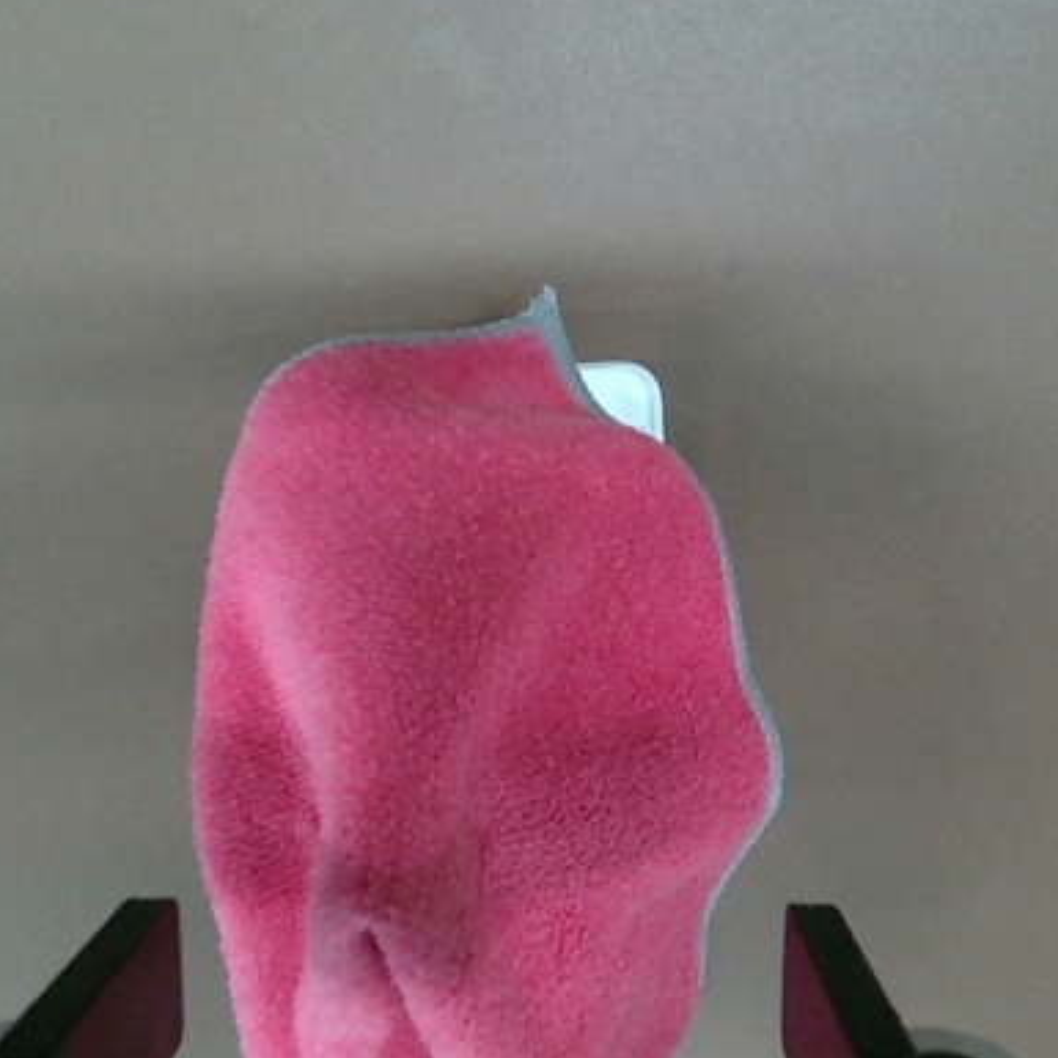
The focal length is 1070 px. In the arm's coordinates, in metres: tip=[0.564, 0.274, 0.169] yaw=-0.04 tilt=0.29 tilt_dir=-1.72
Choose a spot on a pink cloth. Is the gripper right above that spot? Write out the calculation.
Pink cloth: pixel (485, 740)
Where the gripper would land: (494, 855)
Offset right in the image ≈ -0.002 m
Offset up in the image ≈ 0.018 m
Image right, in the arm's axes = (cos(yaw), sin(yaw)) = (cos(-0.04), sin(-0.04)) = (0.999, -0.040)
Image up, in the arm's axes = (-sin(yaw), cos(yaw)) = (0.040, 0.999)
Move = offset right * image right + offset up * image up = -0.002 * (0.999, -0.040) + 0.018 * (0.040, 0.999) = (-0.001, 0.018) m
Goal = tip + move = (0.564, 0.274) + (-0.001, 0.018) = (0.563, 0.292) m
Distance to move = sqrt((-0.001)^2 + 0.018^2) = 0.018 m
Lined up (within 0.02 m)? 0.018 < 0.02, so yes
